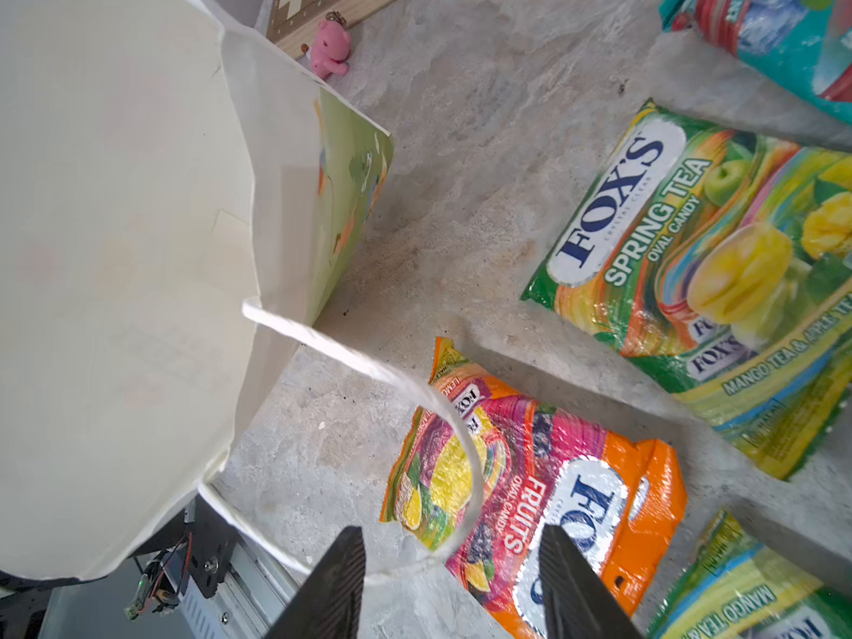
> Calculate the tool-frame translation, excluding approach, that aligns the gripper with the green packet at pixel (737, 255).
right 143 millimeters and up 41 millimeters
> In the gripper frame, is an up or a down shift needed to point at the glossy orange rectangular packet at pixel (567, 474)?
down
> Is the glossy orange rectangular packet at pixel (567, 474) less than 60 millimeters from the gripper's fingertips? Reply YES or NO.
NO
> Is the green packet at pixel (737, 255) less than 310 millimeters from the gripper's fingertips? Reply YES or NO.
YES
